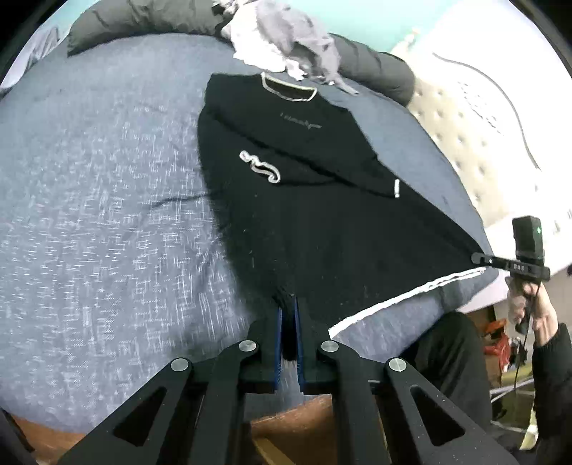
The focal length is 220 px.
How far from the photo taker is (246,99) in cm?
37.3

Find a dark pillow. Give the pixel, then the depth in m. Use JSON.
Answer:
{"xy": [374, 68], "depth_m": 0.779}

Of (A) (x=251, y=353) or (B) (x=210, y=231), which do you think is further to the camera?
(B) (x=210, y=231)

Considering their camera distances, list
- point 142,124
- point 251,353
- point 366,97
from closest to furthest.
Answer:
point 251,353
point 142,124
point 366,97

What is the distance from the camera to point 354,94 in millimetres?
731

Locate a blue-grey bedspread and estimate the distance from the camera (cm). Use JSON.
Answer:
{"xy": [107, 214], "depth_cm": 19.9}

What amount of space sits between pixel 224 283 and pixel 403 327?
11.92 inches

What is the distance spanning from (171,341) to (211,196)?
188mm

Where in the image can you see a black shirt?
[321, 221]

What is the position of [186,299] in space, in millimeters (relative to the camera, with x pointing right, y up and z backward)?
(-105, -59, -210)

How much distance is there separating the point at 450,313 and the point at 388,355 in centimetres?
24.4

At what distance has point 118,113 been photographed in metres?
0.253

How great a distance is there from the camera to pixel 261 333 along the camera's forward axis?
0.090 m

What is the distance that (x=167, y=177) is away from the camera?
0.853 feet

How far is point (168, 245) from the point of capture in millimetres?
225

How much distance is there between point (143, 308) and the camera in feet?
0.600

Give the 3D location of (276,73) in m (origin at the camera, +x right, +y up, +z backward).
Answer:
(-0.031, 0.559, -0.564)

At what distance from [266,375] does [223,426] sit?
0.089 feet

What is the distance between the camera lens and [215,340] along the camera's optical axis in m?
0.204

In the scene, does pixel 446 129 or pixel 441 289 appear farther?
pixel 446 129
